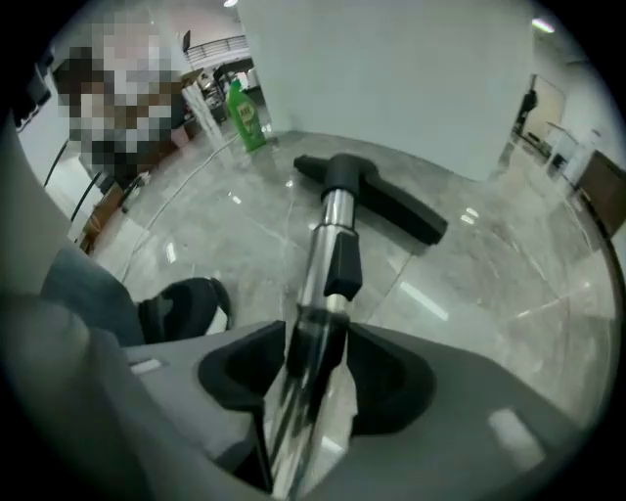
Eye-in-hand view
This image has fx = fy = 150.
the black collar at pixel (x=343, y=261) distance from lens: 10.0 cm.
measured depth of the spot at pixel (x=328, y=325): 9.2 cm.
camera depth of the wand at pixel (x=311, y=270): 10.5 cm.
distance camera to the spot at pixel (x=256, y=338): 6.3 cm.
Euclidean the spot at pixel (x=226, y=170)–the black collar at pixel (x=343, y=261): 45.0 cm.
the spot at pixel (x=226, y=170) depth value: 36.2 cm.
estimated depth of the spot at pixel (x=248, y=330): 7.0 cm.
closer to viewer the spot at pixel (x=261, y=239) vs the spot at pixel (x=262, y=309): The spot at pixel (x=262, y=309).
